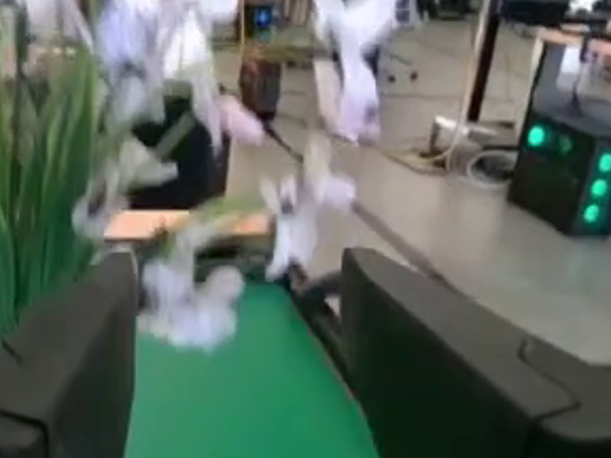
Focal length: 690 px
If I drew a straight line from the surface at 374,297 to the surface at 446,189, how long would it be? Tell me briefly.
Looks like 3.64 metres.
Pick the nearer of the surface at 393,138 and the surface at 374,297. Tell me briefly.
the surface at 374,297
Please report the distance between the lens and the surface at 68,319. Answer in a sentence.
I'd say 0.08 metres.
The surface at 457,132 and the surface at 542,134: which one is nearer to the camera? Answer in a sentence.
That would be the surface at 542,134.
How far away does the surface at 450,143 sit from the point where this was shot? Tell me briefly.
Around 3.96 metres.
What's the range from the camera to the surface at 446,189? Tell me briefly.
Around 3.67 metres.
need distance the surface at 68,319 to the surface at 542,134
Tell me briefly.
Roughly 3.59 metres.
